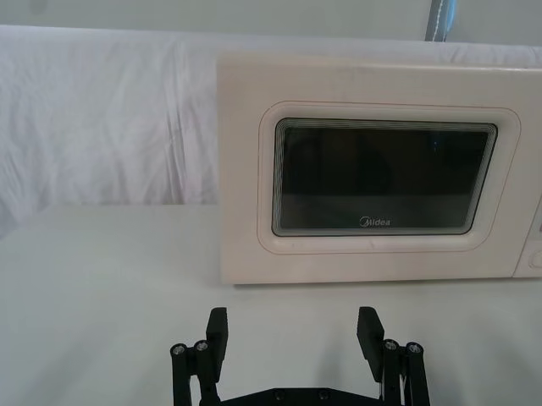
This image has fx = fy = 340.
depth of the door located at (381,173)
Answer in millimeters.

About 344 millimeters.

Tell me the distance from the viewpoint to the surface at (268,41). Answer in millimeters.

That's 615 millimeters.

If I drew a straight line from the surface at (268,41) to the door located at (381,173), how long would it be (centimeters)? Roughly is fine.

40 centimeters

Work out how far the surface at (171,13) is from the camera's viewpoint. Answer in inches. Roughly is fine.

The surface at (171,13) sits about 32 inches away.

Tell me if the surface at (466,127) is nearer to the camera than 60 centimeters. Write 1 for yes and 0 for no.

1

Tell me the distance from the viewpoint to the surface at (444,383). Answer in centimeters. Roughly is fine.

Around 29 centimeters.

